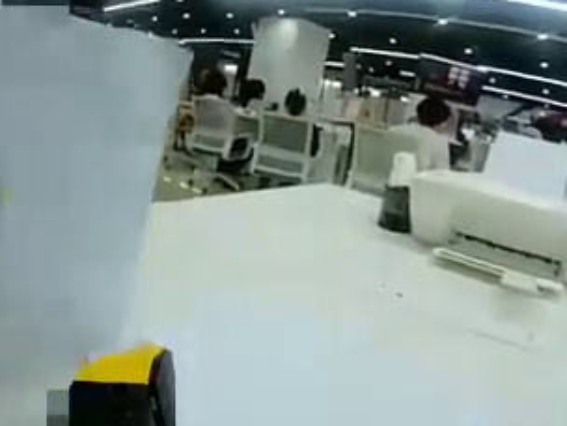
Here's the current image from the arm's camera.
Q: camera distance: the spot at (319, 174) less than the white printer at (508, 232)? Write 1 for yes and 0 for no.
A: 0
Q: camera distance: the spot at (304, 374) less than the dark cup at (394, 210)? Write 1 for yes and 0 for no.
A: 1
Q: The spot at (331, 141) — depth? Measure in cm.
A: Estimated at 357.3 centimetres.
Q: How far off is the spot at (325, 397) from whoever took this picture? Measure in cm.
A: It's about 32.3 centimetres away.
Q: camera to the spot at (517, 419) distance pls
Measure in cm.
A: Around 28.5 centimetres.
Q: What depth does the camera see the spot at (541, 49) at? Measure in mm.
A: Roughly 3895 millimetres.
